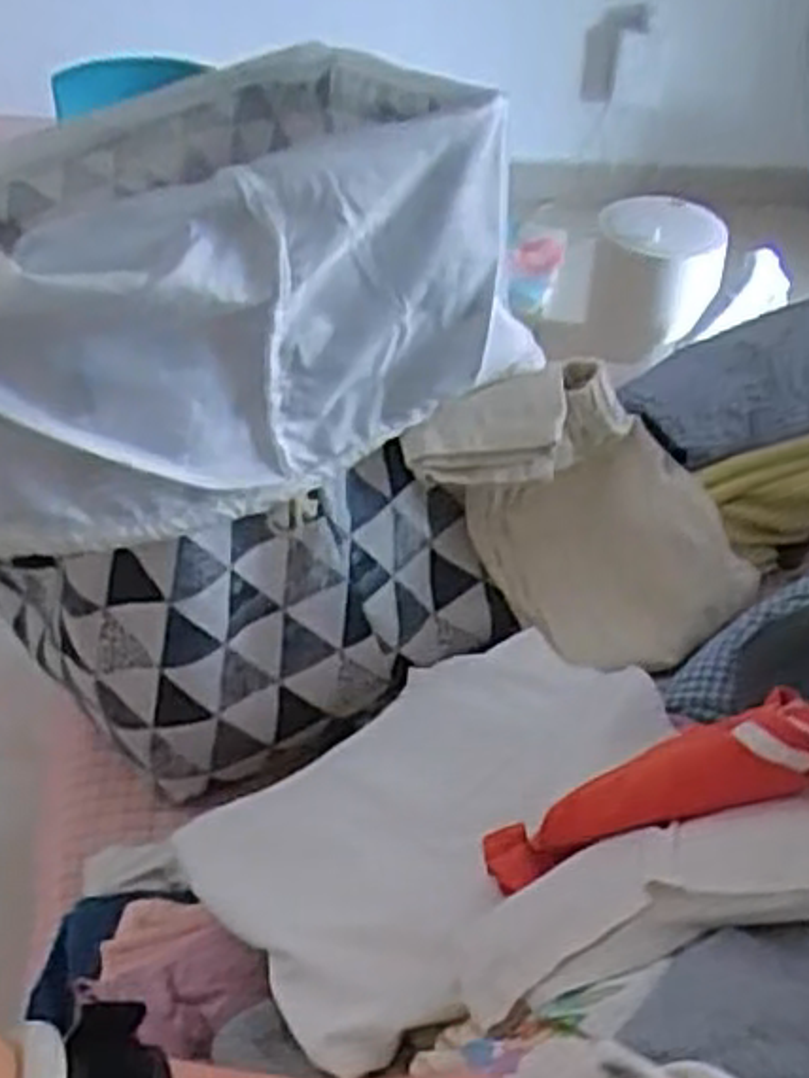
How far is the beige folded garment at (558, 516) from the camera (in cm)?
97.1
